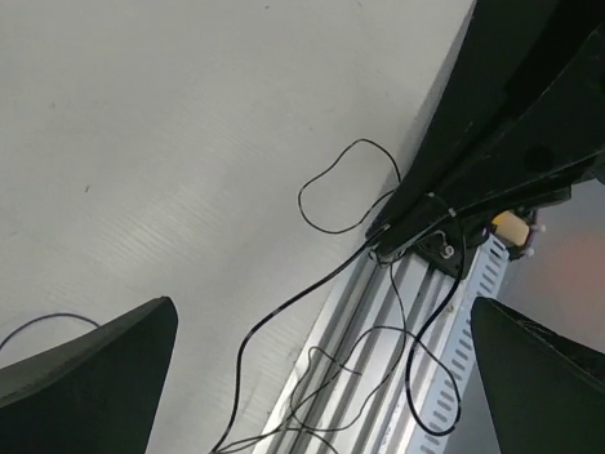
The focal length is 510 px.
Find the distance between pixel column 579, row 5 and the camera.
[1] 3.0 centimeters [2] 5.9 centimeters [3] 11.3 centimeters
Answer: 3
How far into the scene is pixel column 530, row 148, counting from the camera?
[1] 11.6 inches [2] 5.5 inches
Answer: 2
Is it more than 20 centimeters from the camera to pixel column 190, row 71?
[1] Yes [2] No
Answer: 1
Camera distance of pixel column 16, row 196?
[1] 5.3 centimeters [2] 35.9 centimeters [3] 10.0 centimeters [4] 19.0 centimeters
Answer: 2
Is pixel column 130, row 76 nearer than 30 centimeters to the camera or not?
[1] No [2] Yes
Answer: 1
